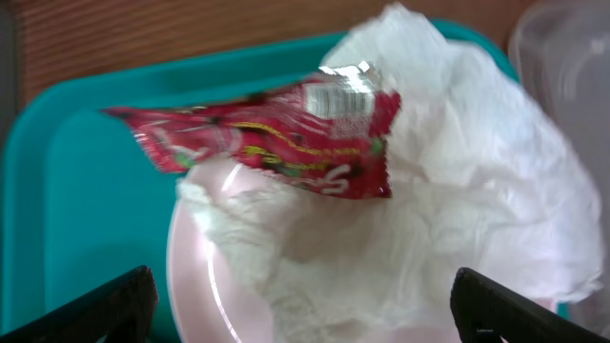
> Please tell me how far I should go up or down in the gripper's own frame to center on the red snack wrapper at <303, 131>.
1.2 inches up
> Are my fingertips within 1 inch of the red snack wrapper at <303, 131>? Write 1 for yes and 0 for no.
0
